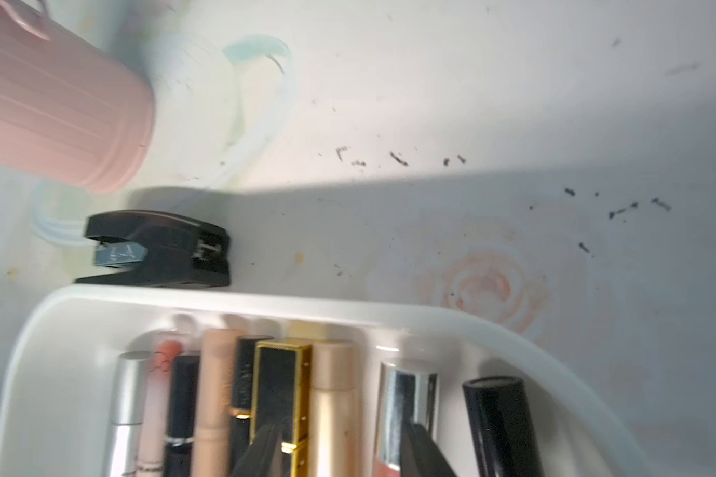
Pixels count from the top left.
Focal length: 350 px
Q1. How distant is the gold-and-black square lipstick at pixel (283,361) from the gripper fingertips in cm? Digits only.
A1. 5.0

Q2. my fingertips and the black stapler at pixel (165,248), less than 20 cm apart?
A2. yes

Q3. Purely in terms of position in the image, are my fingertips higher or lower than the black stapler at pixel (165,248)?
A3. lower

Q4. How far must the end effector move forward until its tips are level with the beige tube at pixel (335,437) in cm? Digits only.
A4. 2.4

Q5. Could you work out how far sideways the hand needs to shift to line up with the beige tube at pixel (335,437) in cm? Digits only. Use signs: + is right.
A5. 0.1

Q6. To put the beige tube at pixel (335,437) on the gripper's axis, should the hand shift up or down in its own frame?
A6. down

